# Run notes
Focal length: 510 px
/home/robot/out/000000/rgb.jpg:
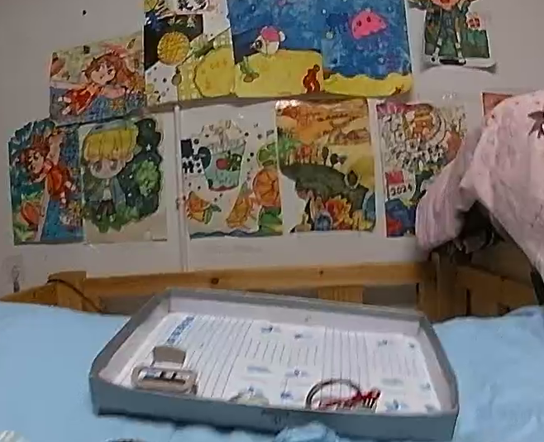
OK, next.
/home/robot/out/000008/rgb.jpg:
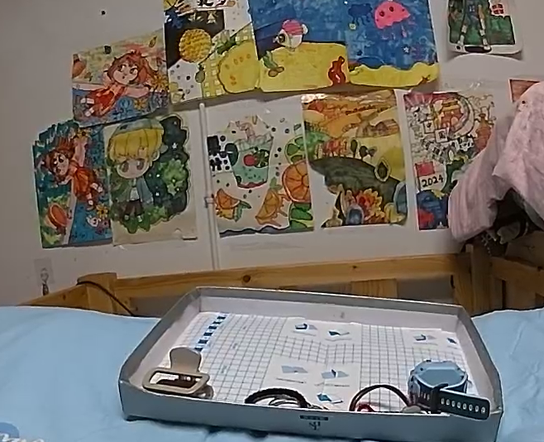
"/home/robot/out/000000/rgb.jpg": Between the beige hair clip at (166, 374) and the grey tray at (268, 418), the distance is 11.1 cm.
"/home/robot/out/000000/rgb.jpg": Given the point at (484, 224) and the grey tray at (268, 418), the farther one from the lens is the point at (484, 224).
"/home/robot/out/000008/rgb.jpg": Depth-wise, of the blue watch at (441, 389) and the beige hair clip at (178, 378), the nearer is the blue watch.
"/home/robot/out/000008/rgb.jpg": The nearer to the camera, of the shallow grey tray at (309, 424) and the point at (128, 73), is the shallow grey tray at (309, 424).
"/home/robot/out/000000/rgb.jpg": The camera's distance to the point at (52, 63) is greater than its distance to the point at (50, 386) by 95.7 cm.
